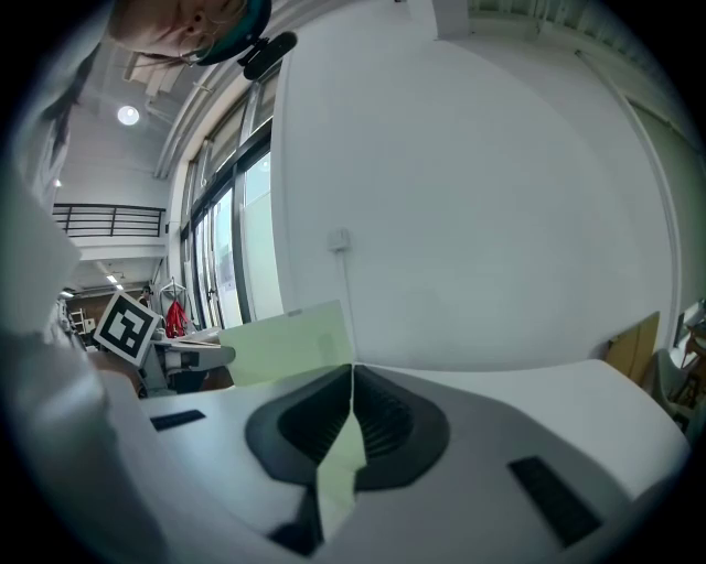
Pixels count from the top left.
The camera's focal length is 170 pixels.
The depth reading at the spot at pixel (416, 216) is 531 millimetres.
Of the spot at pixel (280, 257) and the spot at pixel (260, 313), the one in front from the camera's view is the spot at pixel (280, 257).
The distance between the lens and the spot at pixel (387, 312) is 595 millimetres.
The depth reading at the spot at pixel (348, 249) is 649 millimetres.
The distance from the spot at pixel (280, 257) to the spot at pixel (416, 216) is 641 millimetres.
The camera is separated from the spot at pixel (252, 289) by 1476 millimetres.
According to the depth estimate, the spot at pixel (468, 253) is 468 millimetres from the camera.
